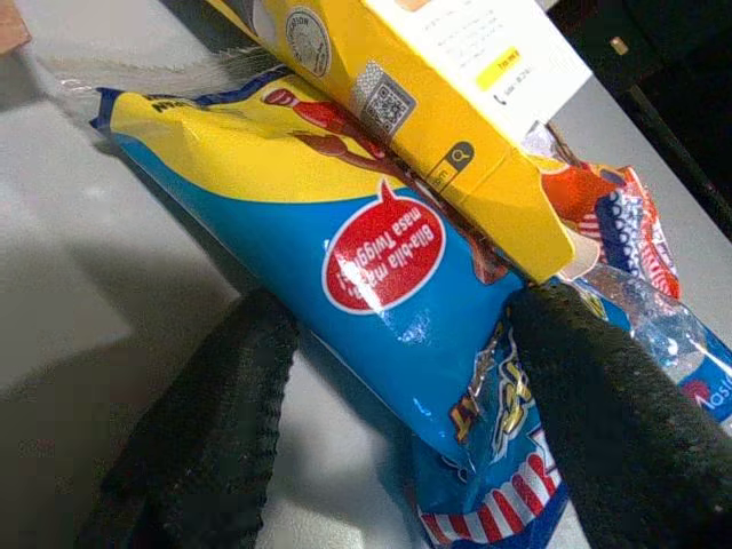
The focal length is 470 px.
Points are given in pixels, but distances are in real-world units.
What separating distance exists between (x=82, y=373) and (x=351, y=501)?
0.059 m

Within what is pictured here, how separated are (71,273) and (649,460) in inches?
3.82

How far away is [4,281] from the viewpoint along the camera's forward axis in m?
0.077

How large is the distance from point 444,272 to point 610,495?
0.048 meters

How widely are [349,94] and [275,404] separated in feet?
0.220

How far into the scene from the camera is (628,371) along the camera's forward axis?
6.8 cm

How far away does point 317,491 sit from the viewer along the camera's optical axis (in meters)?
0.094

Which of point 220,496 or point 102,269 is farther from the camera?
point 102,269

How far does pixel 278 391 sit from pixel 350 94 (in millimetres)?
65

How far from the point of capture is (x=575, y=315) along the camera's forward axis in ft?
0.282

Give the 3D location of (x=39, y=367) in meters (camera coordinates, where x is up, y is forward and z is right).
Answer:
(-0.015, 0.074, -0.053)

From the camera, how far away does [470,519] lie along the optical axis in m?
0.097

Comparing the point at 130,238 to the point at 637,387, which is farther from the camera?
the point at 130,238

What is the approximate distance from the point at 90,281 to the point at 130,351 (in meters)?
0.015

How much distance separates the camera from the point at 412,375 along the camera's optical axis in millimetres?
91

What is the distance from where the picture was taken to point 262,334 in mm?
78

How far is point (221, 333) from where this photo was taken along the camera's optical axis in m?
0.076

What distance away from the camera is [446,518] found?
0.097 meters

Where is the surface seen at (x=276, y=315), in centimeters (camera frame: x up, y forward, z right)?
(-0.8, 8.5, -1.7)

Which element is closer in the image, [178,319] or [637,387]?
[637,387]

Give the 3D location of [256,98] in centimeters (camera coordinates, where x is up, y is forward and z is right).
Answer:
(3.9, 10.3, -2.5)
